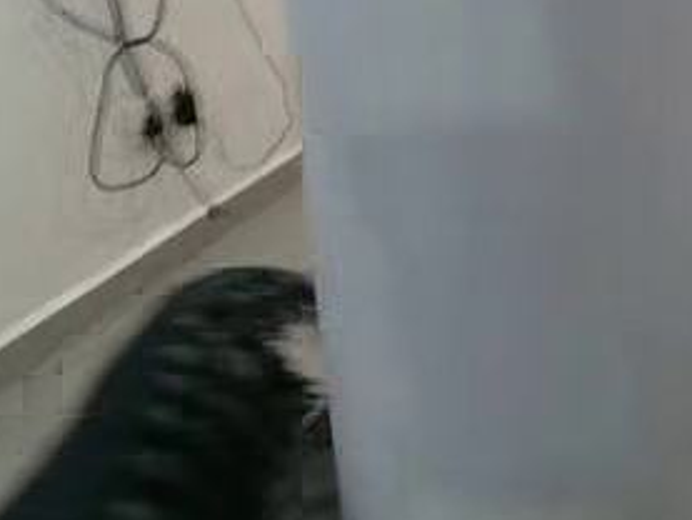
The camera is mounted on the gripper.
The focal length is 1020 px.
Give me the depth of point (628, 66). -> Approx. 6.2 cm
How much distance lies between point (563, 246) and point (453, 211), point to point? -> Approx. 0.8 cm
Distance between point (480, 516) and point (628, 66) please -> Approx. 3.6 cm
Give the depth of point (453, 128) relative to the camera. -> Approx. 6.5 cm
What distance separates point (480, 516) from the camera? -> Approx. 7.6 cm
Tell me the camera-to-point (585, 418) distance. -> Approx. 7.1 cm
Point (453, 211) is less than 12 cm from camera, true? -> Yep
